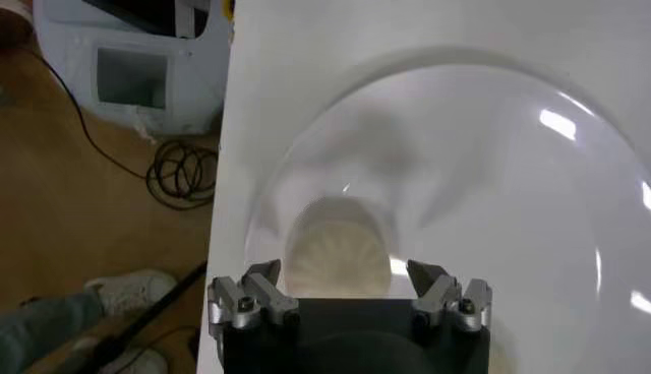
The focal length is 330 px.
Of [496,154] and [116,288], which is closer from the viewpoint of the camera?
[496,154]

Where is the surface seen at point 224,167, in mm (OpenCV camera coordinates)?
(-86, -17, 271)

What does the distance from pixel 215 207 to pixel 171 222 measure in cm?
83.9

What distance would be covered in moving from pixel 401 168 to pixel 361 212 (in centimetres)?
4.7

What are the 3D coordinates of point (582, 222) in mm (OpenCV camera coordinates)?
(199, 26, 259)

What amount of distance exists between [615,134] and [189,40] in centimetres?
79.0

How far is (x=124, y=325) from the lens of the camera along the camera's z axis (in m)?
0.99

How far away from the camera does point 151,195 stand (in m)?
1.01

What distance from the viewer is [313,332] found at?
0.464ft

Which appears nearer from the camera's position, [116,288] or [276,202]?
[276,202]

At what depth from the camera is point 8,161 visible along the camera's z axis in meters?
1.01

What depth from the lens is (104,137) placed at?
1000 mm

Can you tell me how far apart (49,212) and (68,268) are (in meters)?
0.18

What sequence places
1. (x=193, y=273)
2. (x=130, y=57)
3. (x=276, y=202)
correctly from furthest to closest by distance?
(x=193, y=273) → (x=130, y=57) → (x=276, y=202)

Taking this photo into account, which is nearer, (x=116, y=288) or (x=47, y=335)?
(x=47, y=335)

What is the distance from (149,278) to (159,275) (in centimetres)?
2.8

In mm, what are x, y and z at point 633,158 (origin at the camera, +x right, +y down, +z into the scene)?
(220, -22, 239)

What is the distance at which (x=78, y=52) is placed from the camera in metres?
0.77

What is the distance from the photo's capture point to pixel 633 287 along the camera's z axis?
26.0 cm

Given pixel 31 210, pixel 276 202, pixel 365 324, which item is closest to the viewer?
pixel 365 324

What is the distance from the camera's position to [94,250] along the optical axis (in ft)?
3.34

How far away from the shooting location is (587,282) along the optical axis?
26.4 centimetres

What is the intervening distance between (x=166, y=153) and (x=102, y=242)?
13.44 inches
